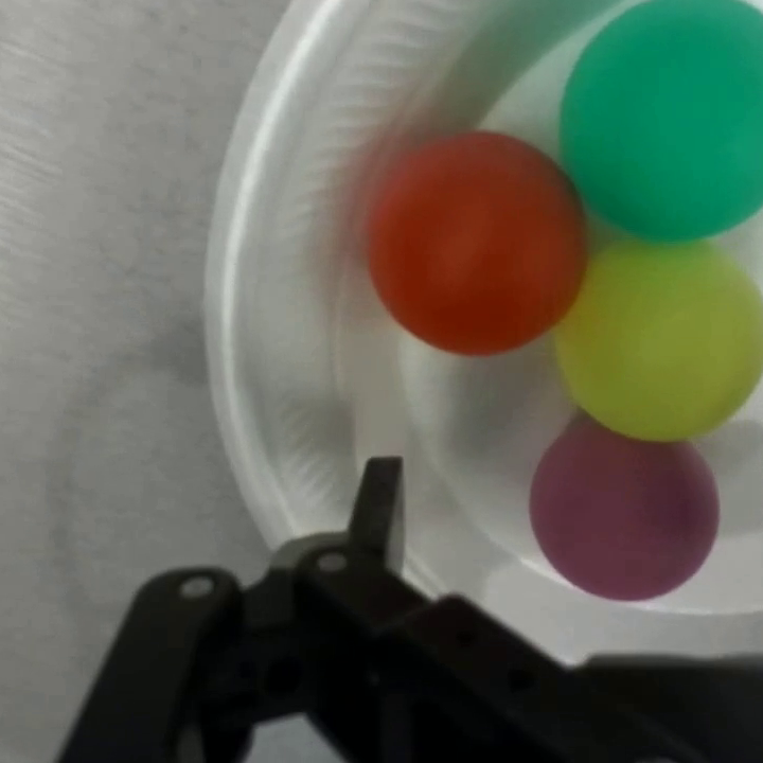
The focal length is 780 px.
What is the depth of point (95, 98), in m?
0.15
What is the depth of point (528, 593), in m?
0.19
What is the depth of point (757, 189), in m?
0.12
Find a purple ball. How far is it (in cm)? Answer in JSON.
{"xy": [625, 520], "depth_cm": 15.2}
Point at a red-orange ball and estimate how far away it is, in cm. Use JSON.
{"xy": [477, 245], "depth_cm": 12.3}
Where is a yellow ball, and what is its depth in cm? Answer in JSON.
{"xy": [664, 350], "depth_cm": 13.5}
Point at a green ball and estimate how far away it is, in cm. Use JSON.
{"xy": [684, 117], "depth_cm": 11.6}
